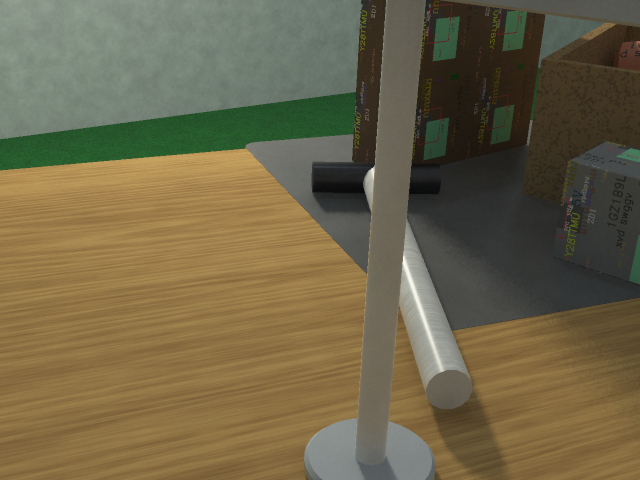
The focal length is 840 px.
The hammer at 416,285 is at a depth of 52.4 cm.
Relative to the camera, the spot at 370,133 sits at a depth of 78.5 cm.
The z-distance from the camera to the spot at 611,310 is 55.9 cm.
